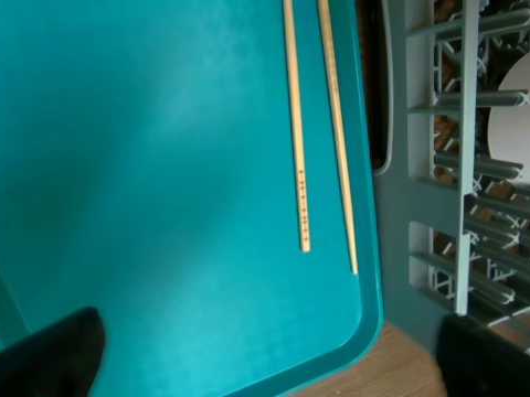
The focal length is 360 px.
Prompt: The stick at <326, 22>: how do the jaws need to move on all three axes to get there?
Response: Right 4.2 centimeters, up 7.4 centimeters and forward 23.1 centimeters

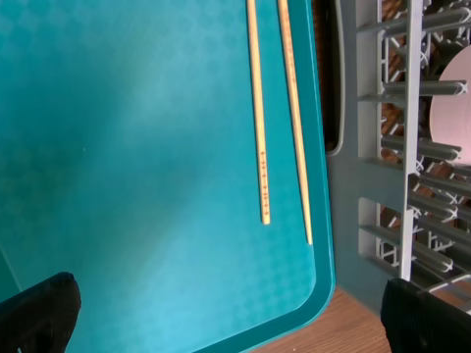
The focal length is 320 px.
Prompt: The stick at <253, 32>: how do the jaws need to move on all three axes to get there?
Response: Right 1.9 centimeters, up 6.4 centimeters and forward 22.0 centimeters

